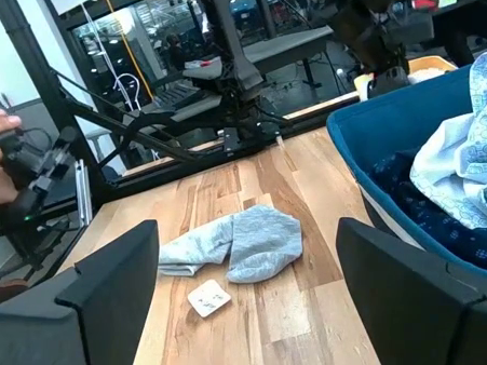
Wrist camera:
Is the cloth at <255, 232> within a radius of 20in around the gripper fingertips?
Yep.
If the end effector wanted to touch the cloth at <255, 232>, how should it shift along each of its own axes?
1.1in right, 6.3in down, 10.8in forward.
